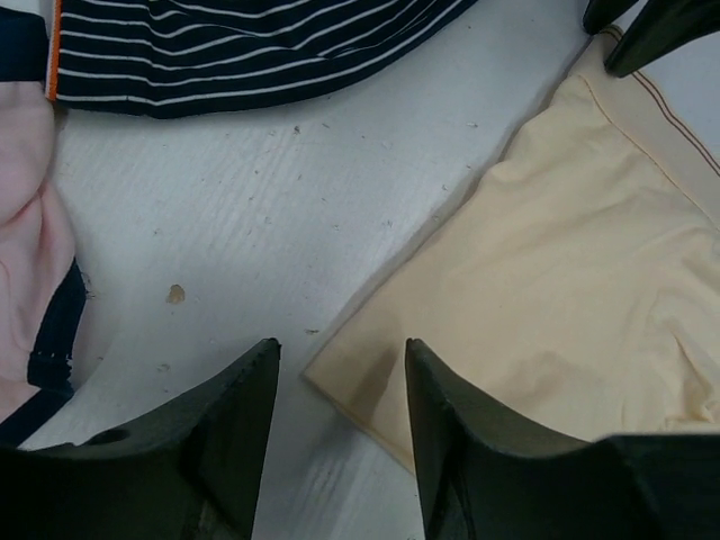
(1) Give the along-axis distance from the fingertip plane to the cloth near [161, 59]. Roughly is fine.
Solution: about 63 millimetres
(2) Would the gripper have to move left or right to meet the cloth near [161, 59]?
Solution: left
